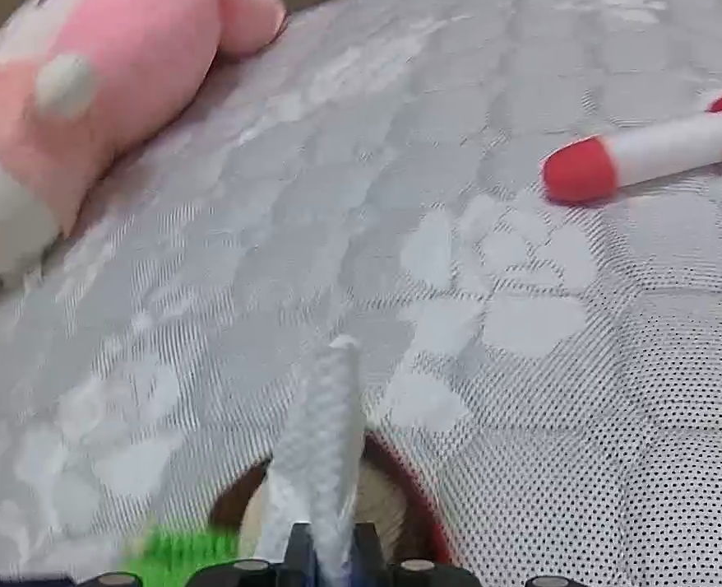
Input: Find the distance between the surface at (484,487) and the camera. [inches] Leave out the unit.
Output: 8.7
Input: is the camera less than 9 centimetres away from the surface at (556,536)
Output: no
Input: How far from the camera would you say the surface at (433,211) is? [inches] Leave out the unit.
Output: 13.7
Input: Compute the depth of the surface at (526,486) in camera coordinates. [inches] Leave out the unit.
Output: 8.5
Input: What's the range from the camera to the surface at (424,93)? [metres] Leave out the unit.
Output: 0.459
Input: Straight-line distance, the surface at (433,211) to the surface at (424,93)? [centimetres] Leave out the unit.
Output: 15.5
